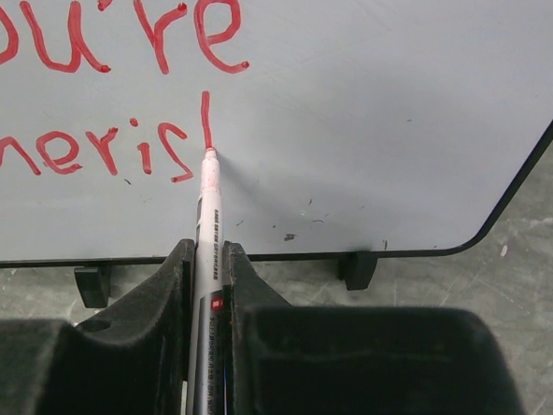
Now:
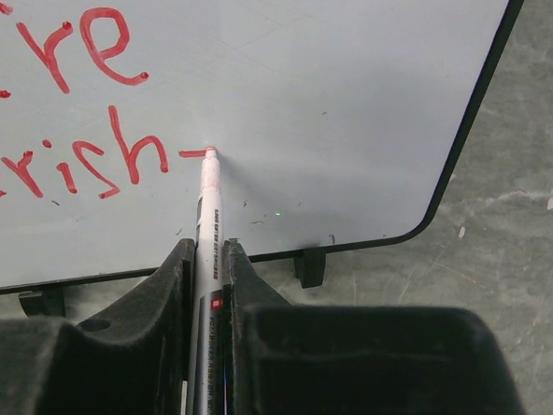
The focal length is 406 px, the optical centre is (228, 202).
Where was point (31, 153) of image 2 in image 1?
[116, 130]
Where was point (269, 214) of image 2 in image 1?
[331, 214]
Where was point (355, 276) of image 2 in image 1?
[396, 283]
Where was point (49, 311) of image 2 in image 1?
[100, 287]
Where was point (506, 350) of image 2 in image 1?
[537, 371]
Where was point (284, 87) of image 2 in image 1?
[376, 91]
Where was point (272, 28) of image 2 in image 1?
[379, 31]
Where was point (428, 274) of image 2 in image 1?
[467, 288]
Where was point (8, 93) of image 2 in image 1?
[109, 69]
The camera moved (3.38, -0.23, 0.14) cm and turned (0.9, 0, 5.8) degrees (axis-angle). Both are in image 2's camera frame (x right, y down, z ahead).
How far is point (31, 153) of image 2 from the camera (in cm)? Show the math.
Match in image 1: (116, 130)
Lens distortion: small
With the camera's turn undone = (116, 130) rotated by (-0.9, 0, -5.8) degrees = (110, 148)
Parallax in x = 110 − 31 = 79 px
Pixels from centre = 110 − 228 = -118 px
Depth = (focal length × move right − pixels from centre × move ahead) ÷ parallax = (406 × 3.38 − (-118) × 0.14) ÷ 79 = (1372.28 − (-16.52)) ÷ 79 = 1388.8 ÷ 79 = 17.6 cm
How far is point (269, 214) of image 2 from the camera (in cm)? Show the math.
Match in image 1: (331, 214)
Lens distortion: small
With the camera's turn undone = (331, 214) rotated by (-0.9, 0, -5.8) degrees = (332, 210)
Parallax in x = 332 − 269 = 63 px
Pixels from centre = 332 − 228 = 104 px
Depth = (focal length × move right − pixels from centre × move ahead) ÷ parallax = (406 × 3.38 − 104 × 0.14) ÷ 63 = (1372.28 − 14.56) ÷ 63 = 1357.72 ÷ 63 = 21.6 cm
